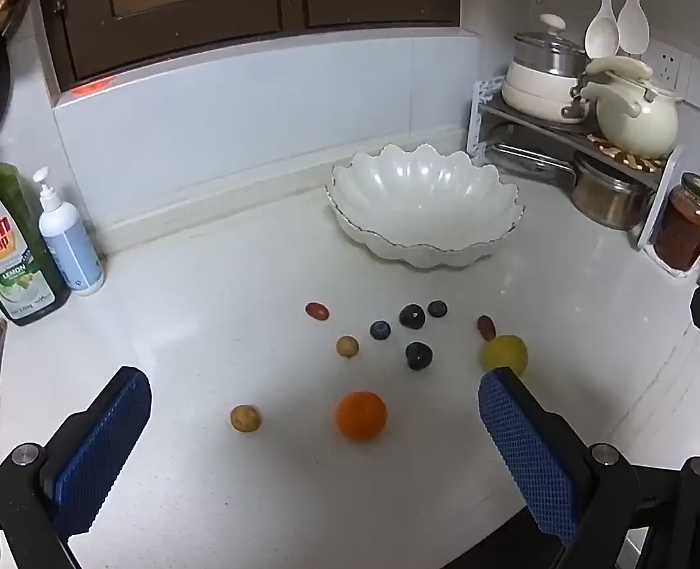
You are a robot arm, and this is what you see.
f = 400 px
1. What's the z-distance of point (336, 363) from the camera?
41.2 cm
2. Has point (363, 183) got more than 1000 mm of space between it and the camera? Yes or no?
no
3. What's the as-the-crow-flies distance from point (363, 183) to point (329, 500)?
46.0 cm
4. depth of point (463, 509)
29.5 cm
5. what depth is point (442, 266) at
52.4 cm
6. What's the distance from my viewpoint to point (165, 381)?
38.6 cm
